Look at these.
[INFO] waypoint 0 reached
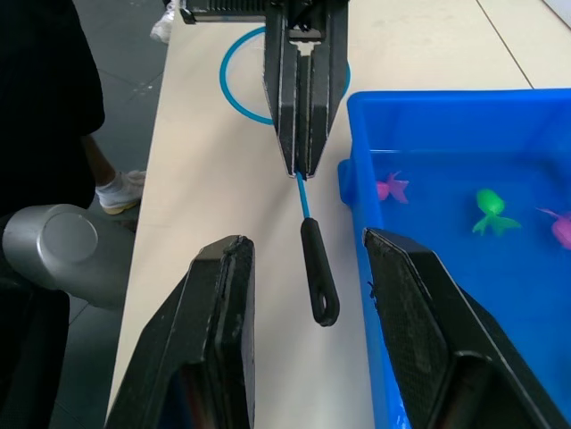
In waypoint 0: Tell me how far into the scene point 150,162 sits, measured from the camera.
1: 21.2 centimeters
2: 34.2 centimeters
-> 2: 34.2 centimeters
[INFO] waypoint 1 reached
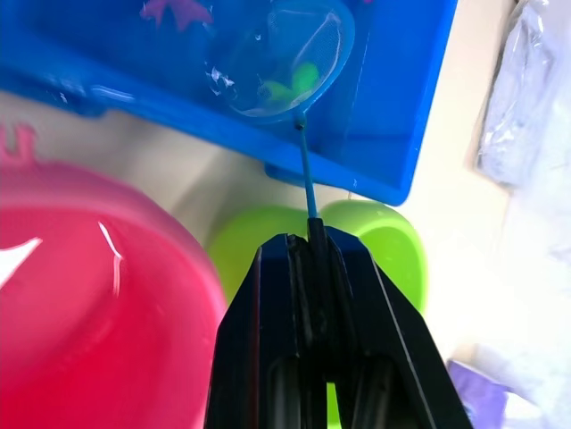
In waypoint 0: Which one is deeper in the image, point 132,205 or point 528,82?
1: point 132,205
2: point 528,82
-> 1: point 132,205
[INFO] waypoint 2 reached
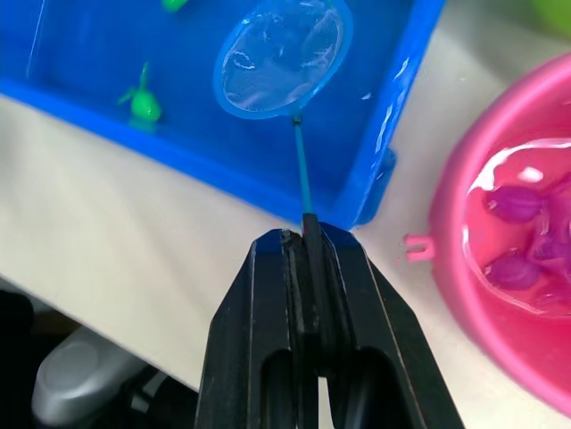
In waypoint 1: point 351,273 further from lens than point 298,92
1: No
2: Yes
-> 1: No
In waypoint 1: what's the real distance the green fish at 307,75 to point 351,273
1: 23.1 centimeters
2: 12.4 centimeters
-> 2: 12.4 centimeters
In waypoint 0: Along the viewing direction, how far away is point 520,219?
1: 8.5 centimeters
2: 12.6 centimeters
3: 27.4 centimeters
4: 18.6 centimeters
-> 3: 27.4 centimeters
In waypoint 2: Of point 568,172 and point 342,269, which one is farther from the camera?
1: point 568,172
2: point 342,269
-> 1: point 568,172
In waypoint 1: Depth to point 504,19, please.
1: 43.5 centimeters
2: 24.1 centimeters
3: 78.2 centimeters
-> 1: 43.5 centimeters
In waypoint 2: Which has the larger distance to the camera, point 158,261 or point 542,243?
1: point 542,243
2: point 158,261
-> 2: point 158,261
